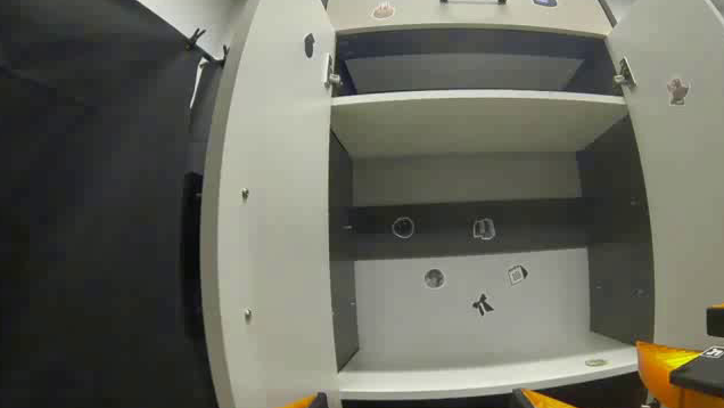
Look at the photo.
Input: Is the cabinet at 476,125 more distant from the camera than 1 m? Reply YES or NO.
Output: NO
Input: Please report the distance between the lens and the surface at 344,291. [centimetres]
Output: Somewhere near 61.5 cm.
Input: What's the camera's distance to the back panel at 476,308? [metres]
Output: About 0.670 m from the camera.
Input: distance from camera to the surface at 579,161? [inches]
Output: About 27.5 in from the camera.
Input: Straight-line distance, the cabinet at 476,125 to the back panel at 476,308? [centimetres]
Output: Just about 40.2 cm.
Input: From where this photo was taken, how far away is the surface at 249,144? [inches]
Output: 11.2 in, roughly.
